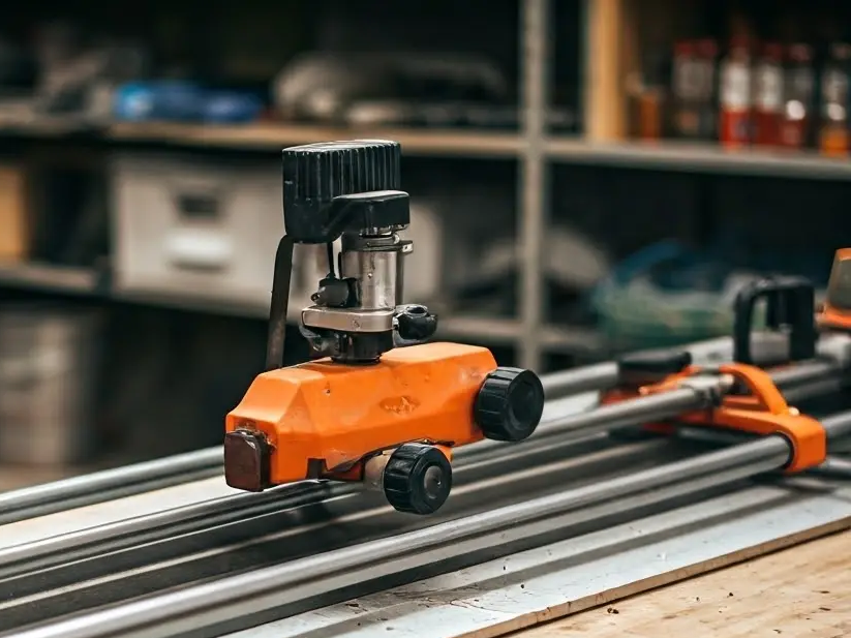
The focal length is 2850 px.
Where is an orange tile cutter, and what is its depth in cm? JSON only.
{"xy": [365, 350], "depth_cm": 211.7}
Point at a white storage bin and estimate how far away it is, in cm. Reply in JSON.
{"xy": [225, 236], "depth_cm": 419.5}
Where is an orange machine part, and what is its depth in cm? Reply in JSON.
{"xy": [364, 409], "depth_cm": 211.0}
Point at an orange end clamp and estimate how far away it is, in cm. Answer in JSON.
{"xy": [743, 412], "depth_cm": 235.6}
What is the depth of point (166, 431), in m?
4.901
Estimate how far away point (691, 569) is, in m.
2.153
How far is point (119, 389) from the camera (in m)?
4.944
